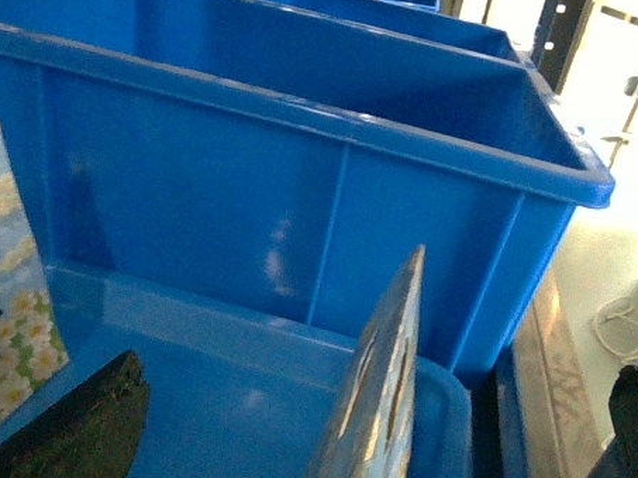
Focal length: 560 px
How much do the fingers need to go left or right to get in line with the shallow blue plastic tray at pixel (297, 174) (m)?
0.031 m to the left
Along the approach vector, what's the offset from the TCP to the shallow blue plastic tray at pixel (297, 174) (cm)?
22.8 cm
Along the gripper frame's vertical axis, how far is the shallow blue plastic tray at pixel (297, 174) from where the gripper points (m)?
0.060 m down
